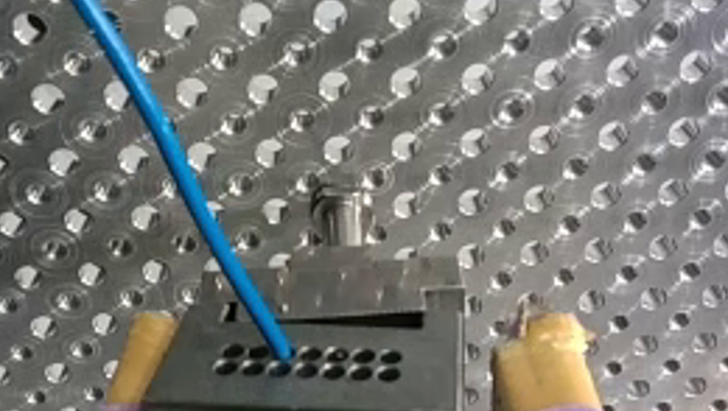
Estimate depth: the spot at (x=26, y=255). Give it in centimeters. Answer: 25.9 centimeters
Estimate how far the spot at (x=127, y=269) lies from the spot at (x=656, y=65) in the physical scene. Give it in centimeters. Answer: 16.8 centimeters
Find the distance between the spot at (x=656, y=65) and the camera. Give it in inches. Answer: 9.3 inches
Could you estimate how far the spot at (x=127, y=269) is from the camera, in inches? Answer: 10.4 inches
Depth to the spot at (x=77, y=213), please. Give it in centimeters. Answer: 25.2 centimeters
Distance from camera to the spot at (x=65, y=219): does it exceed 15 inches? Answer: no
